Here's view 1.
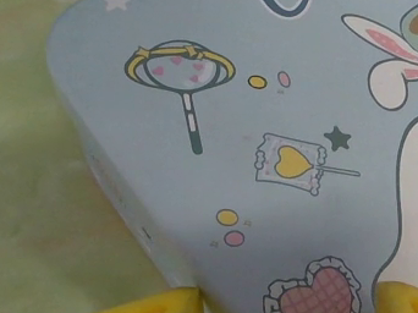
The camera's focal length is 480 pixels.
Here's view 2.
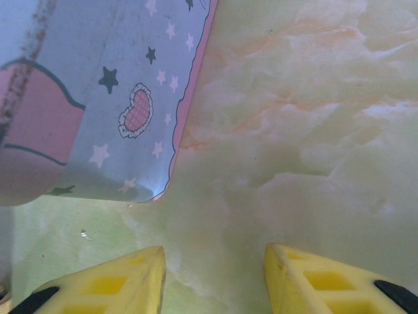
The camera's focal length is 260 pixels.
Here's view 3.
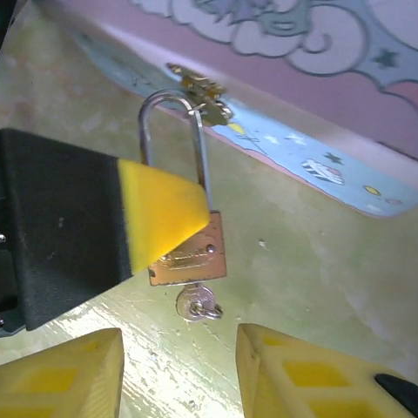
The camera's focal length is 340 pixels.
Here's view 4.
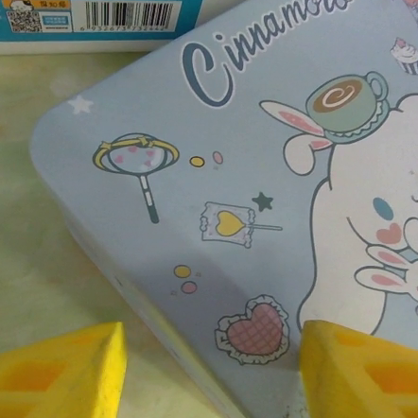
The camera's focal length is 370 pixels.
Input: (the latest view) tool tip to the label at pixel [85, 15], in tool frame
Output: The end effector reaches the label at pixel [85, 15] with its fingertips after moving 2.2 in left, 2.6 in up and 4.4 in forward.
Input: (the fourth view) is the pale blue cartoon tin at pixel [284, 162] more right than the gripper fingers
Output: Yes.
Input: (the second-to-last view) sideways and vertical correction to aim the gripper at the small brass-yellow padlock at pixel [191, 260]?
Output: To center the small brass-yellow padlock at pixel [191, 260] on the tool axis, the gripper moves 0.2 in right and 0.0 in up.
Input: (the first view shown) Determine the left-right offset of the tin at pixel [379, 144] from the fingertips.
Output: The arm's lateral step to align the jaws with the tin at pixel [379, 144] is 0.8 in right.
